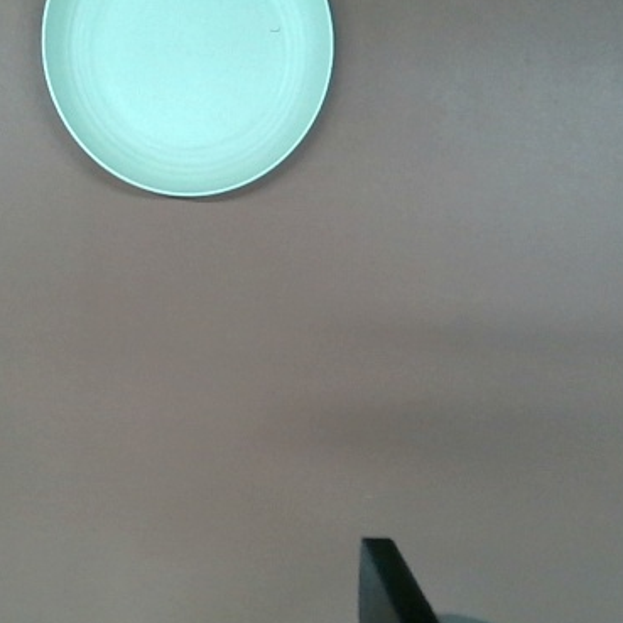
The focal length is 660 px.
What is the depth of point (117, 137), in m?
0.532
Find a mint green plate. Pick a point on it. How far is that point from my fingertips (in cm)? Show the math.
Where the fingertips would meet: at (174, 551), depth ≈ 16.4 cm
Mint green plate: at (188, 22), depth ≈ 51.9 cm
Forward = object depth - fingertip depth = 51.9 - 16.4 = 35.5 cm
Right of the fingertips ≈ -1.2 cm
Down from the fingertips ≈ -29.1 cm
Straight-line distance = sqrt(forward^2 + right^2 + down^2) = sqrt(35.5^2 + (-1.2)^2 + (-29.1)^2) = 45.9 cm
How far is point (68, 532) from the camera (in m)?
0.615
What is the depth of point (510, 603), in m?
0.631
